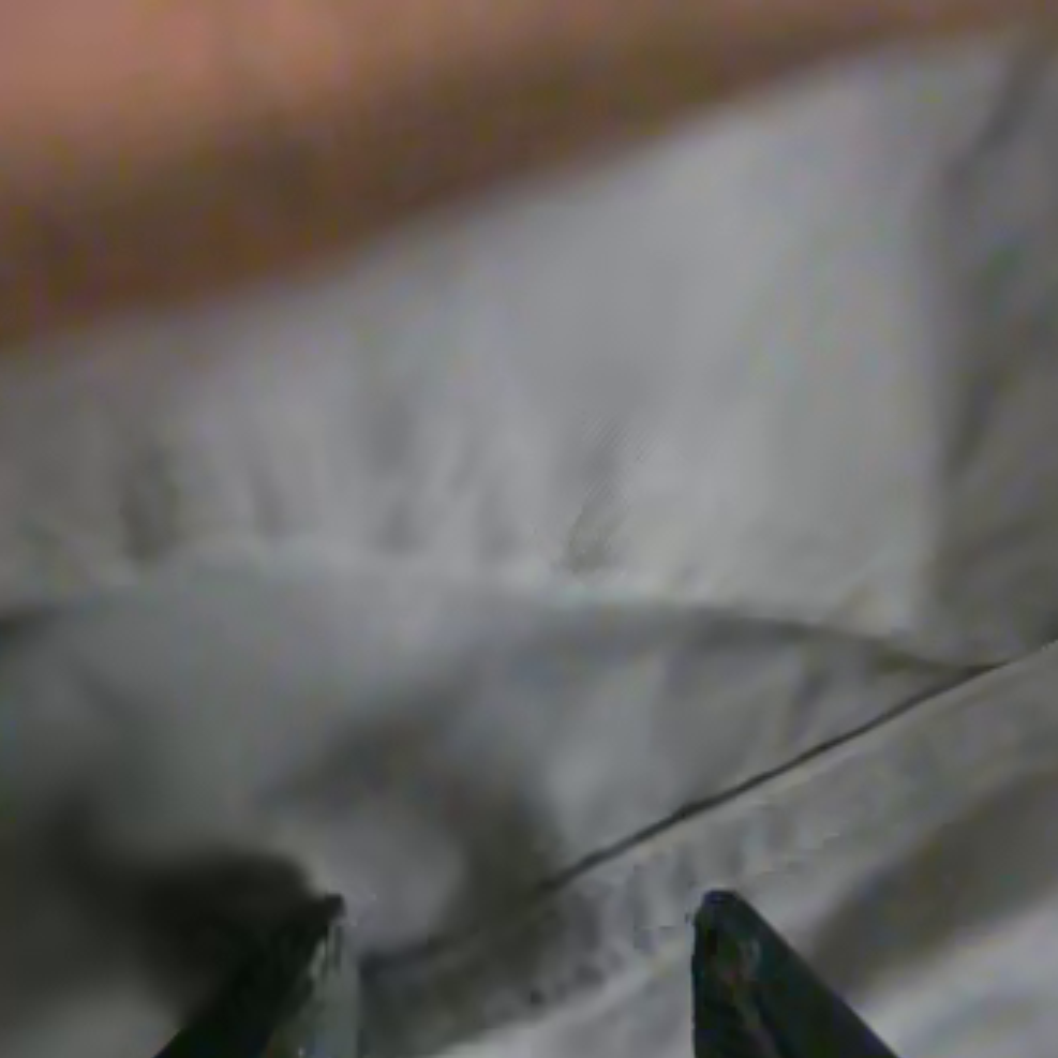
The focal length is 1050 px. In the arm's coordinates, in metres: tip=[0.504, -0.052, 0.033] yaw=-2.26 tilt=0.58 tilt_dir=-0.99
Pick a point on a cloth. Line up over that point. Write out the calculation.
Cloth: at (792, 483)
Spot straight below the gripper: (467, 872)
Gap right in the image ≈ 0.046 m
Gap up in the image ≈ 0.052 m
Image right, in the arm's axes = (cos(yaw), sin(yaw)) = (cos(-2.26), sin(-2.26)) = (-0.636, -0.772)
Image up, in the arm's axes = (-sin(yaw), cos(yaw)) = (0.772, -0.636)
Move = gap right × image right + gap up × image up = 0.046 × (-0.636, -0.772) + 0.052 × (0.772, -0.636) = (0.011, -0.069) m
Target = tip + move = (0.504, -0.052) + (0.011, -0.069) = (0.515, -0.121) m
Distance to move = √(0.011² + (-0.069)²) = 0.070 m
Lined up already (within 0.02 m)? 0.070 ≥ 0.02, so no
